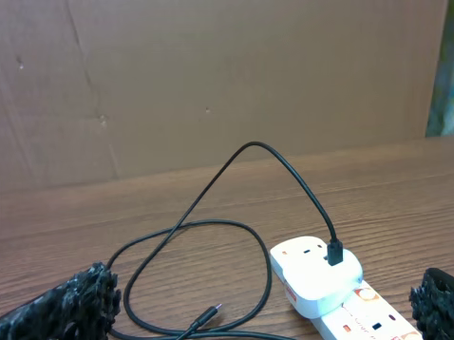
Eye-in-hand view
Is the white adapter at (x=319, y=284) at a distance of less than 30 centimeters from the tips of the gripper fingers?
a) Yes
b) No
a
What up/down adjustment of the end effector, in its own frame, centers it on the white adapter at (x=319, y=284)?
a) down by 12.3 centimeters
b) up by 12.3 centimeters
a
